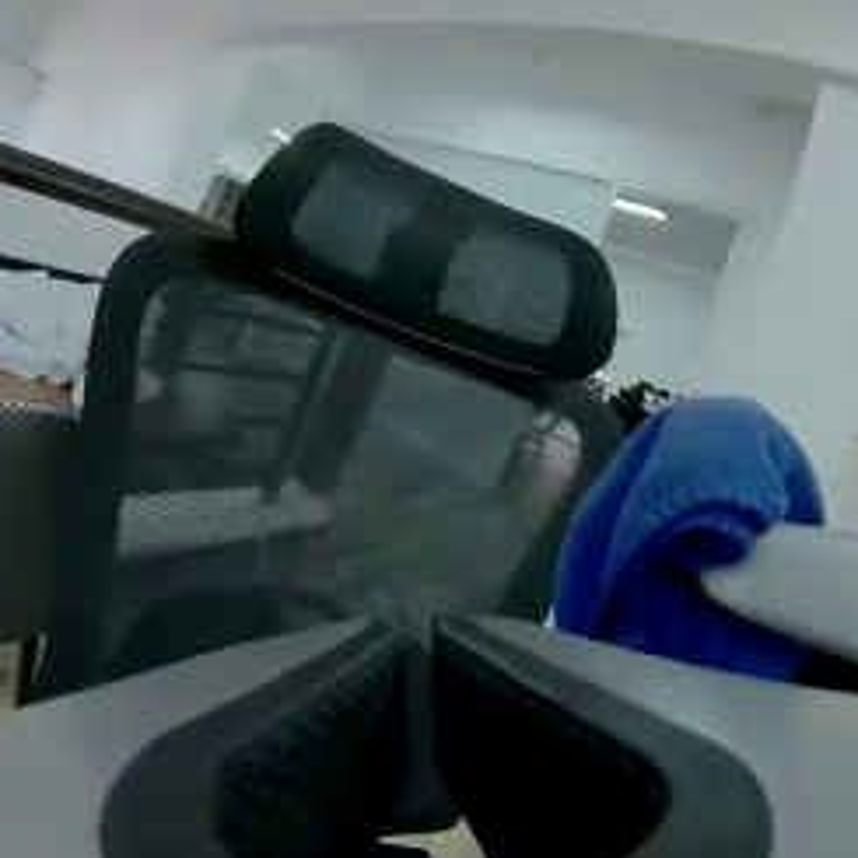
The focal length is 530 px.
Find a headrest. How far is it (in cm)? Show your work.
Pixel: (337, 215)
Edges: (256, 177), (613, 339)
Apparent size = √((613 - 256)² + (339 - 177)²) = 392 px
True size ≈ 35.5 cm
Distance from the camera = focal length · true size / apparent size = 530 · 35.5 / 392 = 48.0 cm
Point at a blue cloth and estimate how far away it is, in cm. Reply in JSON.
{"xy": [642, 551], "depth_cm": 12.3}
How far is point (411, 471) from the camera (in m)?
0.49
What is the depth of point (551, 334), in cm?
49.6
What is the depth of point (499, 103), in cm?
374.7
